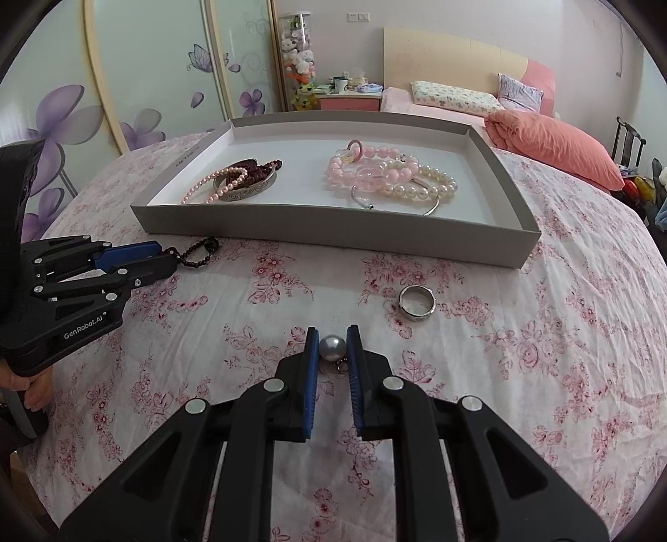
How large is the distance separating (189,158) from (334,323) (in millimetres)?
251

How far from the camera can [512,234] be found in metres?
0.126

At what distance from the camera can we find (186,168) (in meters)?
0.241

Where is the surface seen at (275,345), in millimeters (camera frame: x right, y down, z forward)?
(-30, 39, 128)

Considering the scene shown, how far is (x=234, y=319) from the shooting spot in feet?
0.456

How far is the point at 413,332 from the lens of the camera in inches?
5.03

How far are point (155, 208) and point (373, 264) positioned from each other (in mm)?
174

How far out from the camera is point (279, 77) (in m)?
1.675

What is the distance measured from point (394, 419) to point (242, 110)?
6.051ft

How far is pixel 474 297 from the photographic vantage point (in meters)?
0.138

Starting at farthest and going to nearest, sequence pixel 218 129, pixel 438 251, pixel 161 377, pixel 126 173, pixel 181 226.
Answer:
pixel 126 173 > pixel 218 129 > pixel 181 226 > pixel 438 251 > pixel 161 377

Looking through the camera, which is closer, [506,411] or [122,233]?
[506,411]

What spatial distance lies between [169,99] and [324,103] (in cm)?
113.1

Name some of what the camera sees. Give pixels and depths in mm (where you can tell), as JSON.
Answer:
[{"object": "tray", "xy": [333, 233], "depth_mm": 157}, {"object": "silver ring", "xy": [417, 303]}, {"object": "grey pearl earring", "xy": [332, 347], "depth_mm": 117}]

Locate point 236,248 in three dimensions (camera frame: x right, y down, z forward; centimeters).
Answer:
(-7.0, -1.6, 17.6)

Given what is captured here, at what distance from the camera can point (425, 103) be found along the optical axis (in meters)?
1.302

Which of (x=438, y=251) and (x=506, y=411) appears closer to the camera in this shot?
(x=506, y=411)

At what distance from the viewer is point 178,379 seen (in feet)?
0.376
